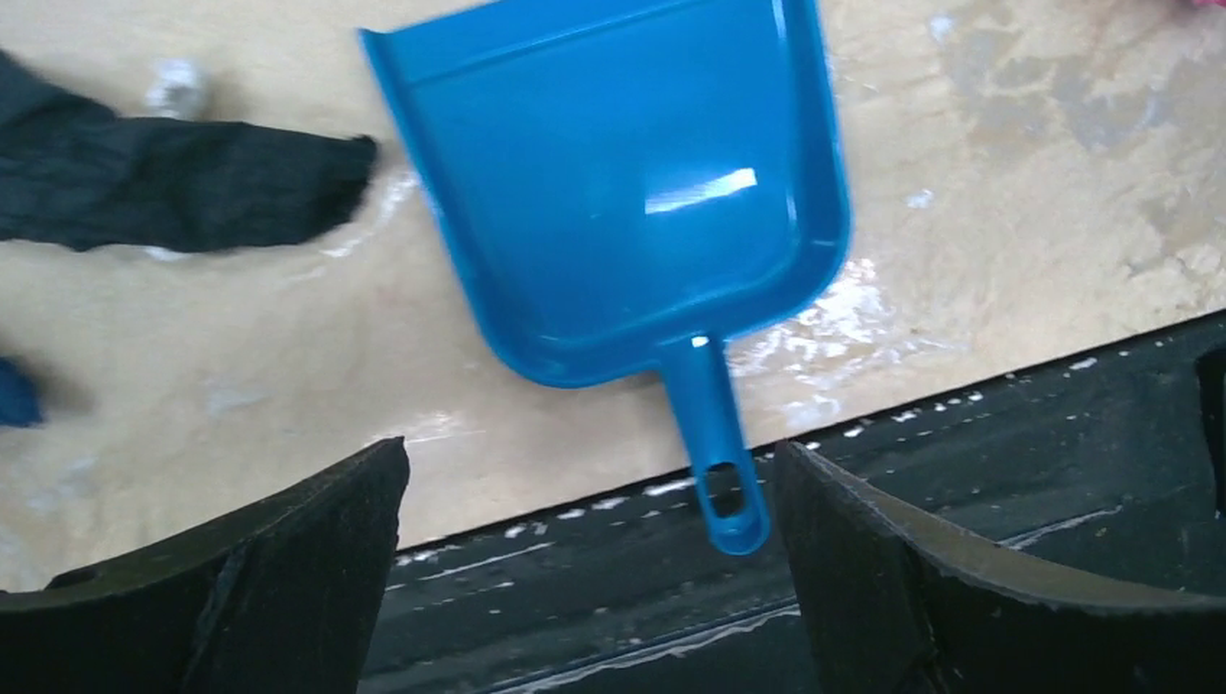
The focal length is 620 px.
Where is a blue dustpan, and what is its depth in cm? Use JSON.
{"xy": [623, 188], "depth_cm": 19.8}
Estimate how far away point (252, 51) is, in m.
0.178
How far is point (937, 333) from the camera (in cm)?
22.1
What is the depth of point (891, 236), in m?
0.211
